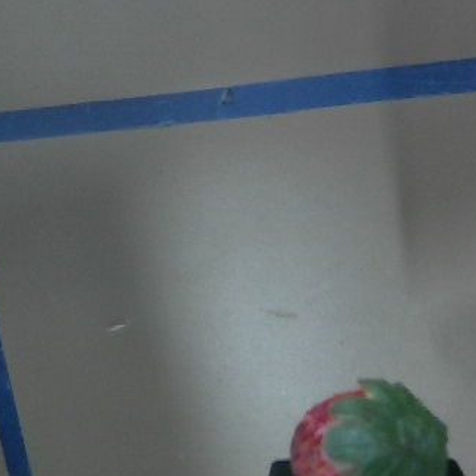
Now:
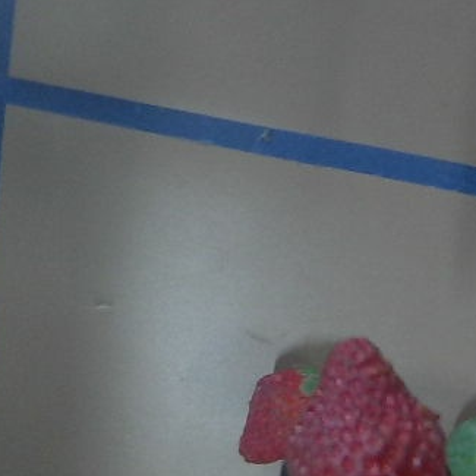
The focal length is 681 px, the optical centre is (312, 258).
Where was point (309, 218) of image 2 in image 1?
[298, 172]
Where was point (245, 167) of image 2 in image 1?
[215, 138]
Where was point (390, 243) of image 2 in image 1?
[392, 173]
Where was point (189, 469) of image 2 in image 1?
[255, 470]
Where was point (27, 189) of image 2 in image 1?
[6, 228]
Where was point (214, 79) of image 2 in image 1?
[155, 54]
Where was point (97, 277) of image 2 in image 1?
[102, 298]
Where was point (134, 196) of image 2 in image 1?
[112, 203]
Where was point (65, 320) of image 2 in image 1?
[84, 351]
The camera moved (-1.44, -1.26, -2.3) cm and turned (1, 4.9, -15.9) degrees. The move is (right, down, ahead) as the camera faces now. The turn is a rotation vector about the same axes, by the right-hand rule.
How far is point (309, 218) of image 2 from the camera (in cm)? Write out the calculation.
Same point in image 1: (298, 172)
Lens distortion: small
Corrected for the turn = (298, 172) rotated by (-1, -4.9, 15.9) degrees = (263, 175)
Parallax in x = 263 − 309 = -46 px
Pixels from centre = 263 − 312 = -49 px
Depth = (focal length × move right − pixels from centre × move ahead) / parallax = (681 × (-1.44) − (-49) × (-2.3)) / (-46) = (-980.64 − 112.7) / (-46) = -1093.34 / (-46) = 23.8 cm
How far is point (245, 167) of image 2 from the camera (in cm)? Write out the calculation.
Same point in image 1: (215, 138)
Lens distortion: small
Corrected for the turn = (215, 138) rotated by (-1, -4.9, 15.9) degrees = (191, 118)
Parallax in x = 191 − 245 = -54 px
Pixels from centre = 191 − 312 = -121 px
Depth = (focal length × move right − pixels from centre × move ahead) / parallax = (681 × (-1.44) − (-121) × (-2.3)) / (-54) = (-980.64 − 278.3) / (-54) = -1258.94 / (-54) = 23.3 cm
